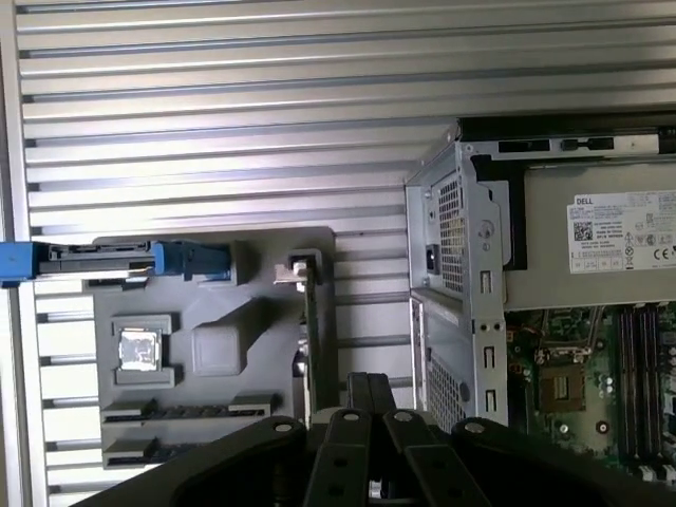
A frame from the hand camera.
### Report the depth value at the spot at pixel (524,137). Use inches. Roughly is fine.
About 8 in.

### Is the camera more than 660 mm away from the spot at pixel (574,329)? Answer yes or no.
No.

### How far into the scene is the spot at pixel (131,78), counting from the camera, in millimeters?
About 374 mm.

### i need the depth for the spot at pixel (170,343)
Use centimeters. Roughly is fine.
About 37 cm.

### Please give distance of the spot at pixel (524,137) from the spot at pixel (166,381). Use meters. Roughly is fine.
About 0.33 m.

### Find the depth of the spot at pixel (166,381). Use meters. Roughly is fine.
About 0.36 m.

